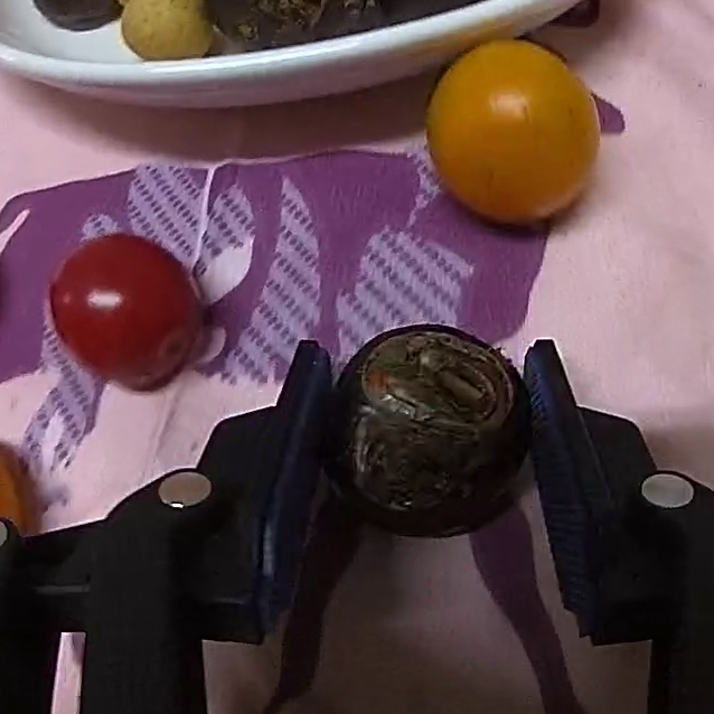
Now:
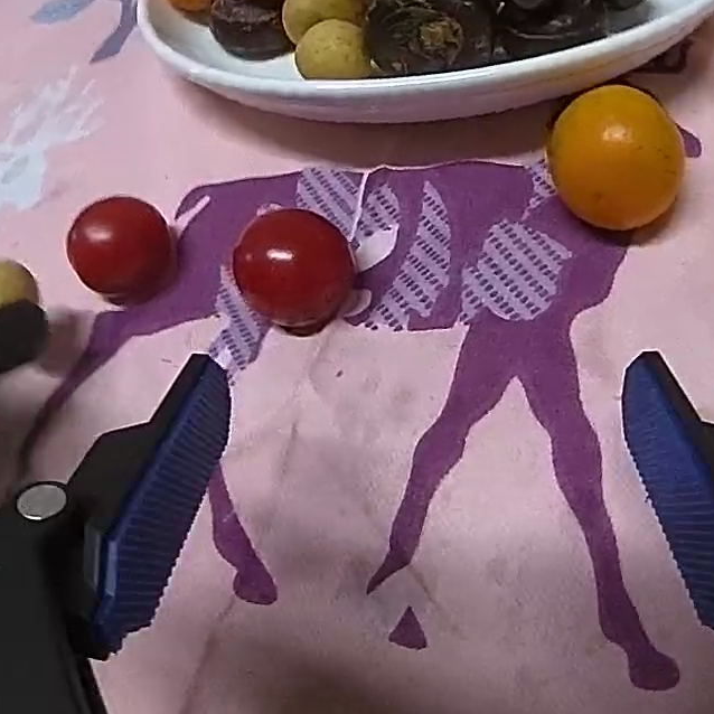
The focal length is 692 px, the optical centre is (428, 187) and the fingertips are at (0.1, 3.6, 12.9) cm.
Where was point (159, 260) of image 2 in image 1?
out of view
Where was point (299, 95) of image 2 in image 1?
[120, 80]
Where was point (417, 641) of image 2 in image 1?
out of view
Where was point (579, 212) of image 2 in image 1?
[473, 204]
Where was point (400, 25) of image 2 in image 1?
out of view
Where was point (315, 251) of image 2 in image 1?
[144, 290]
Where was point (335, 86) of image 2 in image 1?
[163, 67]
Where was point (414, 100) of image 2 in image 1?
[265, 78]
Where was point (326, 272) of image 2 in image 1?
[162, 317]
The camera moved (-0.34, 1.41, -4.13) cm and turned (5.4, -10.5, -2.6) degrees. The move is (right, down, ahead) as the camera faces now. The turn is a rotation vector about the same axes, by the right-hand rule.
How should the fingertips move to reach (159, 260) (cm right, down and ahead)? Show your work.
In image 1: out of view, so can't triangulate
Estimated depth ~ 18.8 cm
Right of the camera ~ -7.8 cm
Down from the camera ~ 2.1 cm
Offset = (right, down, depth) - fingertips = (-7.8, 2.1, 18.8) - (0.1, 3.6, 12.9) = (-7.9, -1.5, 5.9) cm
Between the fingers? no
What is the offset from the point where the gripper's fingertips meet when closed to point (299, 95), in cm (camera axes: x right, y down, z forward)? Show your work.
In image 1: (120, 80)
Lens distortion: too large to triangulate
Estimated depth ~ 18.8 cm
Right of the camera = (x - centre x) * depth / focal length = (299 - 428) * 18.8 / 692 = -3.5 cm
Down from the camera = (y - centre y) * depth / focal length = (95 - 187) * 18.8 / 692 = -2.5 cm
Offset = (right, down, depth) - fingertips = (-3.5, -2.5, 18.8) - (0.1, 3.6, 12.9) = (-3.6, -6.1, 5.9) cm
Between the fingers? no
